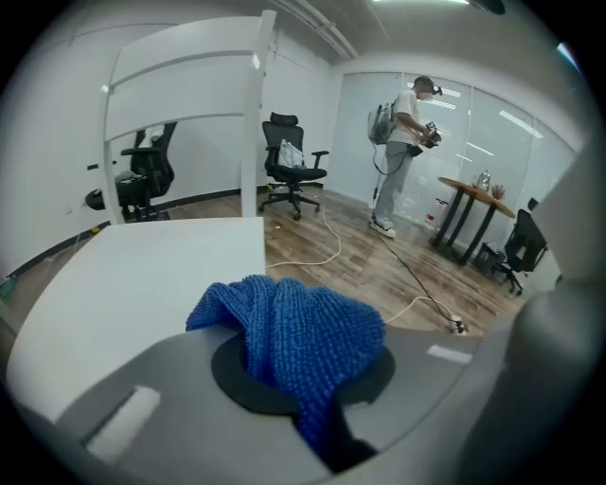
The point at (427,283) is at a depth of 785 millimeters.
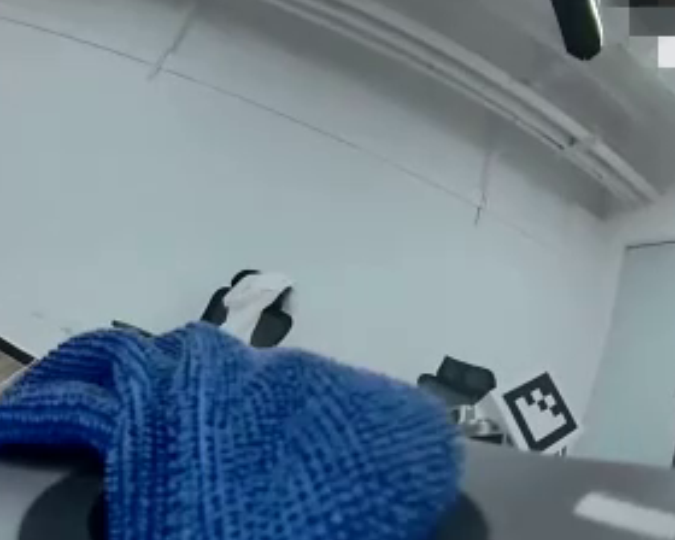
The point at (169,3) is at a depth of 2018 millimeters.
